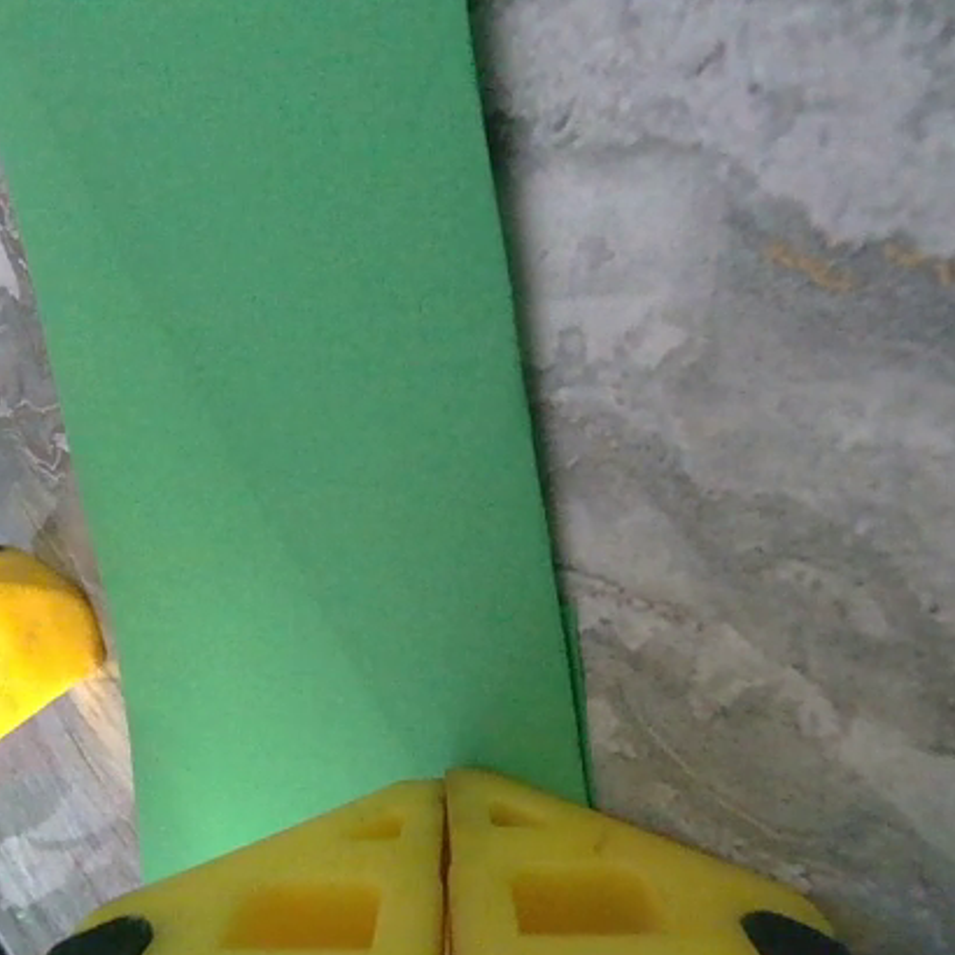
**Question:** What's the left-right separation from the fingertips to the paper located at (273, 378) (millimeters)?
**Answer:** About 18 millimeters left.

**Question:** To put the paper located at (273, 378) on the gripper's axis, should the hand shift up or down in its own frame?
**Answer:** It's up in the gripper's frame.

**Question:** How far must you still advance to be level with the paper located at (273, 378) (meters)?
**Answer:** I'd say 0.021 meters.

